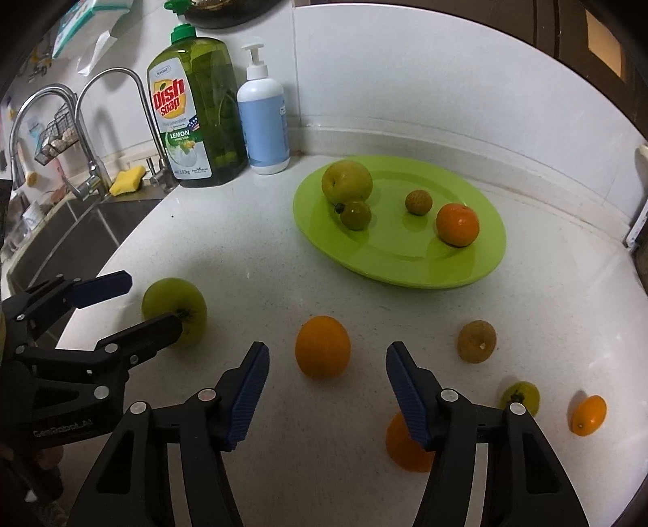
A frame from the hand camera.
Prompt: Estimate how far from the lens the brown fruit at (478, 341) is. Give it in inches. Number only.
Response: 5.3

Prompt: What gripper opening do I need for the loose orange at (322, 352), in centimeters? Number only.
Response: 3.2

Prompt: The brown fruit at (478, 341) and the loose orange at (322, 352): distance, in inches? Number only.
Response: 3.9

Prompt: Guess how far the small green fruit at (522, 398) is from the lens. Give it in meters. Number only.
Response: 0.103

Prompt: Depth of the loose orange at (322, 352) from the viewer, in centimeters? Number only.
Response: 13.2

